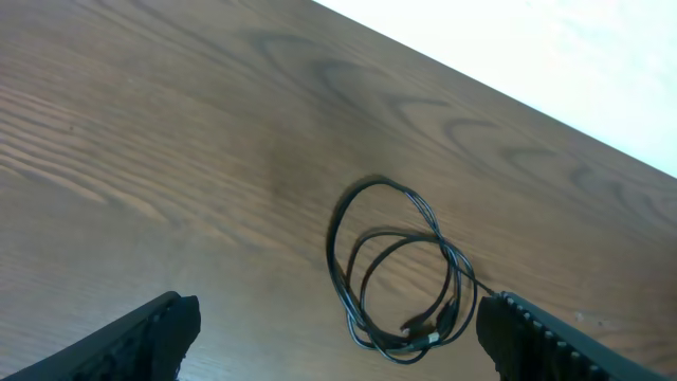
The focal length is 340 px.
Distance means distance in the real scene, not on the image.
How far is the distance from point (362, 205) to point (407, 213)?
0.063m

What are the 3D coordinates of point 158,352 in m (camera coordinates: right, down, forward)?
(-0.044, 0.039, 0.082)

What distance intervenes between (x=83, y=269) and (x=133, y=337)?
327 mm

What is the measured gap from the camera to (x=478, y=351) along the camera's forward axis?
1.407ft

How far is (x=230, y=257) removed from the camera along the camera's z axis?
36.8 centimetres

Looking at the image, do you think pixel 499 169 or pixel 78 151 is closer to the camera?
pixel 78 151

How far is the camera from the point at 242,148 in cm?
40.1

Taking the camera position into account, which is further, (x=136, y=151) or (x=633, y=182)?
(x=633, y=182)

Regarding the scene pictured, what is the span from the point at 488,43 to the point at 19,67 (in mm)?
559

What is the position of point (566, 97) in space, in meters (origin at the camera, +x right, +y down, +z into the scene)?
(0.353, -0.146, 0.532)

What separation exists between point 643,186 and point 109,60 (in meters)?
0.842

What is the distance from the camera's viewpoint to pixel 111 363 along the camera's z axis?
6.5 cm

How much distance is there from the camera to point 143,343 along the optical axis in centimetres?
7.6

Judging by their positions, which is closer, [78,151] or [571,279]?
[78,151]

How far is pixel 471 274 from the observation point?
452mm

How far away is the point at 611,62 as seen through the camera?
455 mm

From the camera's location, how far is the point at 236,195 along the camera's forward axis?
0.386 m

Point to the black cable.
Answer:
[424,330]
